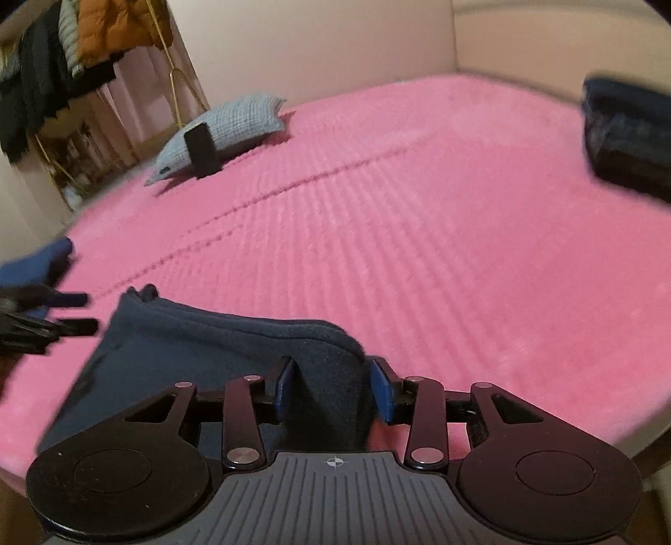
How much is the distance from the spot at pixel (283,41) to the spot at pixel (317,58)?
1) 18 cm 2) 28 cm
1)
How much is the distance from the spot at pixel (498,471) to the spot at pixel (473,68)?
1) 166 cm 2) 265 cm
1)
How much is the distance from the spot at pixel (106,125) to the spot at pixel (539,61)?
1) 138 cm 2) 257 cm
2)
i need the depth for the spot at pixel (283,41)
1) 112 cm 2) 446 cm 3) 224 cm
1)
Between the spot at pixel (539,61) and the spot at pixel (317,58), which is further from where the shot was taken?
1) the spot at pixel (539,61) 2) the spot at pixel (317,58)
2)
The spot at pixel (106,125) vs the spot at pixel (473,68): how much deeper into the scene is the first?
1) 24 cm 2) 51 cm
2)
